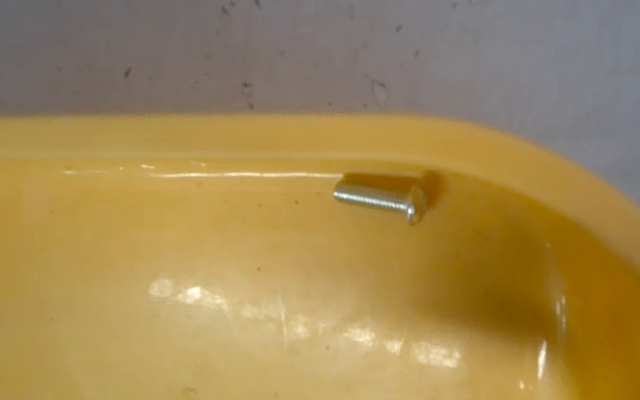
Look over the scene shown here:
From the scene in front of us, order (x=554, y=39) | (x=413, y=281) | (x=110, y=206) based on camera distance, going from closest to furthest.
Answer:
1. (x=554, y=39)
2. (x=413, y=281)
3. (x=110, y=206)

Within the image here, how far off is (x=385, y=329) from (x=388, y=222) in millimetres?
29

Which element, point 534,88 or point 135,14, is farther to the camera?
point 135,14

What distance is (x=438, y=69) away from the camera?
4.66 inches

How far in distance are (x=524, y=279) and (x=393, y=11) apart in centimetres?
7.4

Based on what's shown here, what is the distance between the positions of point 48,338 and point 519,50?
0.162 meters

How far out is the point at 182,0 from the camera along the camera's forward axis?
0.135 m

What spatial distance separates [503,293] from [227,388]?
8.7 cm

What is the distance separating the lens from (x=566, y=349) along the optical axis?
120 mm

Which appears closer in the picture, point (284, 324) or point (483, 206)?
point (483, 206)

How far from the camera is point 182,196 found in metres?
0.144

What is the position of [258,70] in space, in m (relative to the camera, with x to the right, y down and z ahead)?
(-0.015, -0.032, 0.133)

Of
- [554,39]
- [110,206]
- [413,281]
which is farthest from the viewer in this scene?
[110,206]

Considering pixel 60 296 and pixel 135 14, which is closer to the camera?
pixel 135 14

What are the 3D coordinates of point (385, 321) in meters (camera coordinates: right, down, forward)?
(0.019, 0.032, 0.135)

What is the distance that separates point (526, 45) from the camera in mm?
110

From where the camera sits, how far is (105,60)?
14.6cm

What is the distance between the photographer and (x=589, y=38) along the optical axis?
0.346 feet

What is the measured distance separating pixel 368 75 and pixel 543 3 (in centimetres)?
4.6

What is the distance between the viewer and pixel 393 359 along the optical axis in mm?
137

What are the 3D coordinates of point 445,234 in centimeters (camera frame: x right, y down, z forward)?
(3.4, 0.9, 12.5)

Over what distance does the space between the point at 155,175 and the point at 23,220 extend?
4.6cm

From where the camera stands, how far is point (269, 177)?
13.6 centimetres
